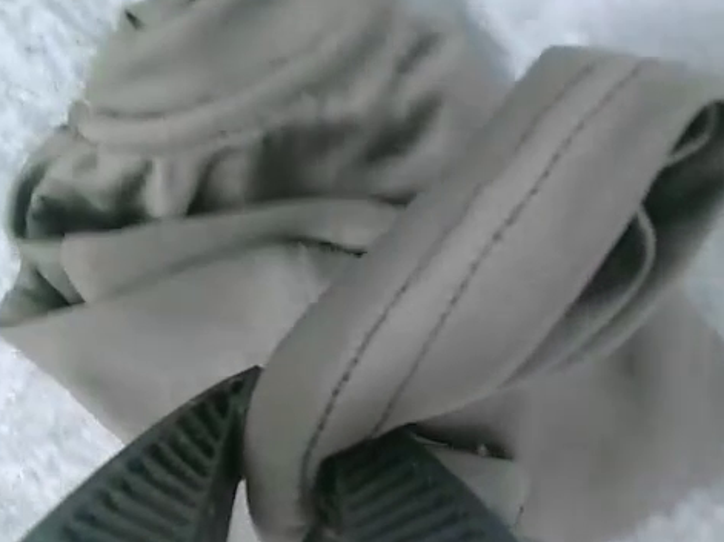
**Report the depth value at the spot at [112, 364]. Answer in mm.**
Around 164 mm.

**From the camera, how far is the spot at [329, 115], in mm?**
About 154 mm.

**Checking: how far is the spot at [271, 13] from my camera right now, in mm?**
The depth is 147 mm.

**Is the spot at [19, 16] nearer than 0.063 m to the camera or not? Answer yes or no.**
No

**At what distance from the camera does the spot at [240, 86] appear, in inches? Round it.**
Estimated at 6 in.

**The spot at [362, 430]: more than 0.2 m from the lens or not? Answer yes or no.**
No

